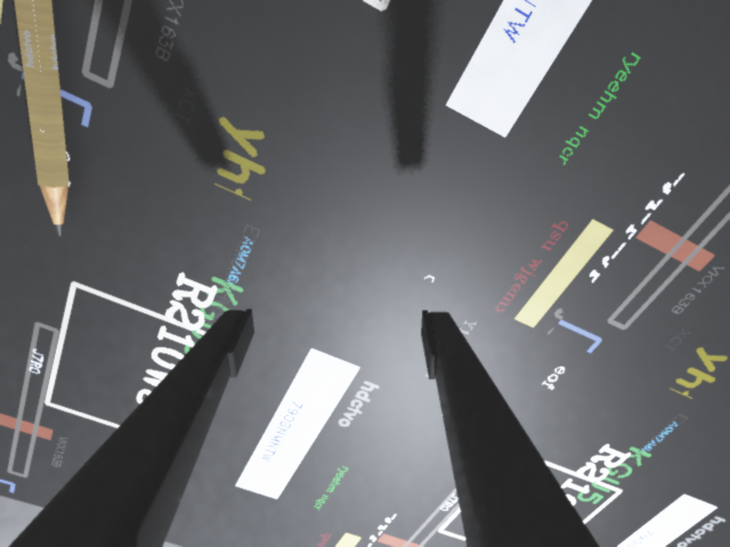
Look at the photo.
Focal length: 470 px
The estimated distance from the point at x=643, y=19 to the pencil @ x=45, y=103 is 8 inches.
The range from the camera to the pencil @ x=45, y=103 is 6 inches.
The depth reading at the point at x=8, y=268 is 8 inches.
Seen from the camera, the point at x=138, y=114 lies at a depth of 6 inches.
